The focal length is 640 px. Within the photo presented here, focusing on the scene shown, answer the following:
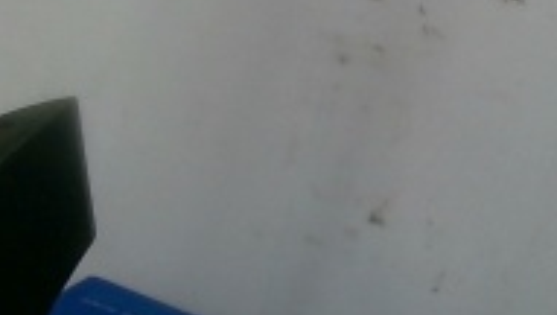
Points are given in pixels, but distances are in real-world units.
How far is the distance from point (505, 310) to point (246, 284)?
0.404 ft

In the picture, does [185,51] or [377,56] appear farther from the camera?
[185,51]

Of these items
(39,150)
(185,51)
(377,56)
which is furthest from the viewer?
(185,51)

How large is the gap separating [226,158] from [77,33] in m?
0.10

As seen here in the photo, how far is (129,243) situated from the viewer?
332mm

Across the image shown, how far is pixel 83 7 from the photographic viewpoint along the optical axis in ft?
1.05

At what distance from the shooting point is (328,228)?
305 millimetres

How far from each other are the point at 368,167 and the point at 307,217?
0.126ft

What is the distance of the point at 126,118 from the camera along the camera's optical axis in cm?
32.3

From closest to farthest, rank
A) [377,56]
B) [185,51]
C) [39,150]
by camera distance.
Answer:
[39,150] → [377,56] → [185,51]

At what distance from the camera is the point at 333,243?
0.30 metres

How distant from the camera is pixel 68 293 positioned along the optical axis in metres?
0.32

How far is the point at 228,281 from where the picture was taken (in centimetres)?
32.2

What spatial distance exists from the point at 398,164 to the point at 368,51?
0.05 meters

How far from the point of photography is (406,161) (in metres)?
0.29

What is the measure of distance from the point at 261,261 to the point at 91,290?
0.09 metres

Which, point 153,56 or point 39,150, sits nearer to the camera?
point 39,150

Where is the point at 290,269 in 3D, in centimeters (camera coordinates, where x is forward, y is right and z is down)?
(31.3, 0.6, 5.4)

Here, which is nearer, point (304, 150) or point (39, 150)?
point (39, 150)

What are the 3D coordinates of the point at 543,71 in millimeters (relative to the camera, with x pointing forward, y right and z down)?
(270, 117, -38)

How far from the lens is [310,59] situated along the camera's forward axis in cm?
29.5

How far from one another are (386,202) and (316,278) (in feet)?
0.17

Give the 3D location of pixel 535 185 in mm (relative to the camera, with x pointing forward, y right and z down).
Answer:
(278, 114, 12)
